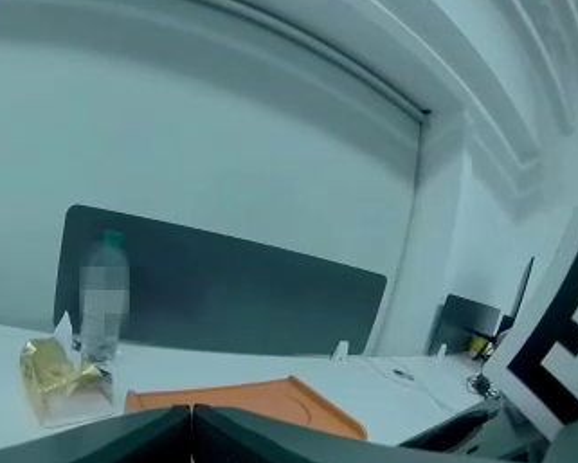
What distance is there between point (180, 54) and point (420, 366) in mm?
1235

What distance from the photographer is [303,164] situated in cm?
95.0

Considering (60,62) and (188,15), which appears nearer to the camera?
(60,62)

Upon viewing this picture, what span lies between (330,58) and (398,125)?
0.42 metres

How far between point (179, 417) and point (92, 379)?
25.5 cm

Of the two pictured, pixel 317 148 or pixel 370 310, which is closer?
pixel 370 310

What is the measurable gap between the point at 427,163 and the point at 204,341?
122.3 centimetres

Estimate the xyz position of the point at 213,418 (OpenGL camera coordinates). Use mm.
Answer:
(-23, -68, -82)

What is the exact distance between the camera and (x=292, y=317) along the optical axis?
0.64 metres

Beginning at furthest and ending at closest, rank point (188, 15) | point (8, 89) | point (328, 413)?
1. point (188, 15)
2. point (8, 89)
3. point (328, 413)

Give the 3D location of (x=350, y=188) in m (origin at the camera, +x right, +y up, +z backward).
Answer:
(0.229, 0.160, -1.069)

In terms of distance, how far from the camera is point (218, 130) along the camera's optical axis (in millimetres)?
787

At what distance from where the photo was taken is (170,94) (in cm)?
70.4

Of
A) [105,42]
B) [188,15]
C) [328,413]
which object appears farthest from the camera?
[188,15]

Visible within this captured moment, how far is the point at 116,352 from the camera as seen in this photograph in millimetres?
372

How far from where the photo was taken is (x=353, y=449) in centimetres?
6.8

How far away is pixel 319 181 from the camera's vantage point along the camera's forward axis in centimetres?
98.9

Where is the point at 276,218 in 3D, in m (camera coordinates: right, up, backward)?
(-0.039, 0.041, -0.900)

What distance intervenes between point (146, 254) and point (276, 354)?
391mm

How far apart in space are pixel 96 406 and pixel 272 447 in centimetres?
30.9

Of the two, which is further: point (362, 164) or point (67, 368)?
point (362, 164)

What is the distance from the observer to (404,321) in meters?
1.17

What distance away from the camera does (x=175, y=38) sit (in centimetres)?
70.7
